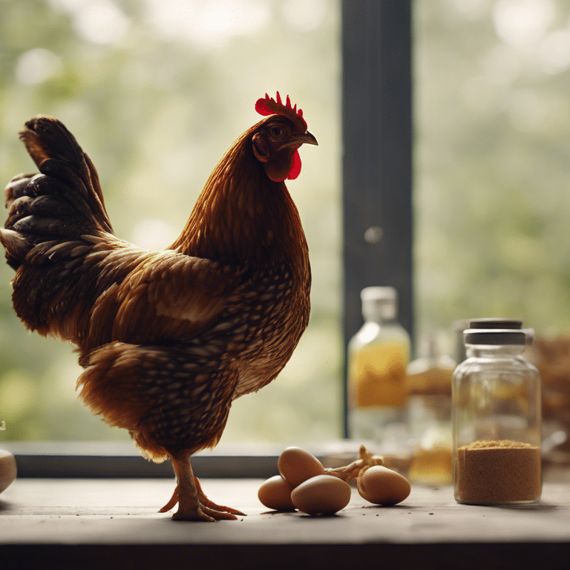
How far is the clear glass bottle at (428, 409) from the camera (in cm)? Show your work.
Edges: (432, 334), (427, 485)
Physical span ≈ 30.1 cm
Span in the image = √((432 − 427)² + (485 − 334)²) = 151 px
Focal length ≈ 660 px
Distance = focal length × physical span / span in the image = 660 × 30.1 / 151 = 131.6 cm
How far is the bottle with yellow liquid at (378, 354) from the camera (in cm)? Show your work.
Edges: (378, 286), (378, 442)
Physical span ≈ 31.2 cm
Span in the image = 442 − 286 = 156 px
Distance = focal length × physical span / span in the image = 660 × 31.2 / 156 = 132.0 cm
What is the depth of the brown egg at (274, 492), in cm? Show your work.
Edges: (257, 492), (291, 492)
Physical span ≈ 4.5 cm
Span in the image = 291 − 257 = 34 px
Distance = focal length × physical span / span in the image = 660 × 4.5 / 34 = 87.4 cm
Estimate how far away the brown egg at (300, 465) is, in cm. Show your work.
Edges: (280, 474), (315, 456)
Physical span ≈ 5.3 cm
Span in the image = √((315 − 280)² + (474 − 456)²) = 39 px
Distance = focal length × physical span / span in the image = 660 × 5.3 / 39 = 89.7 cm
